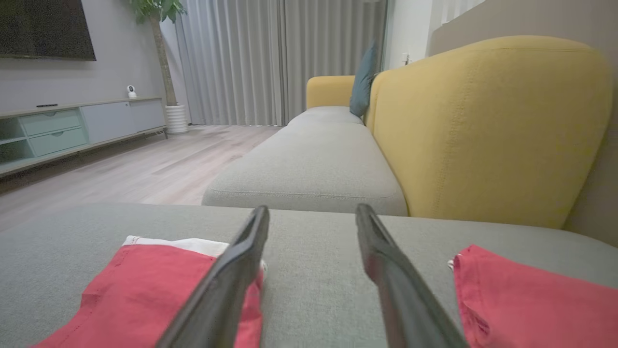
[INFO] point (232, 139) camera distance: 2.82 m
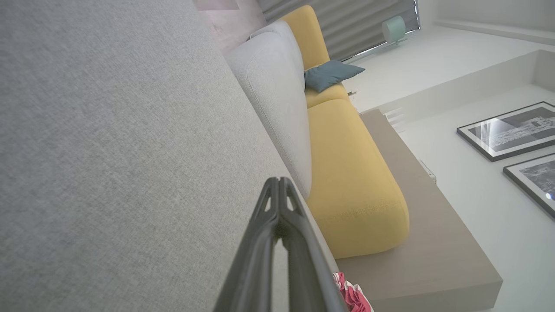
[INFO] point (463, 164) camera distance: 1.38 m
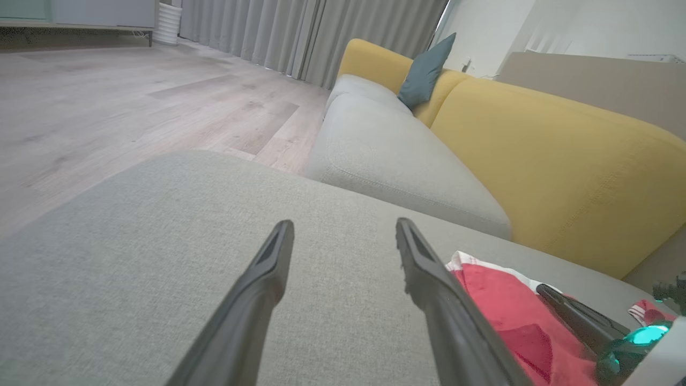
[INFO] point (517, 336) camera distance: 0.22 m
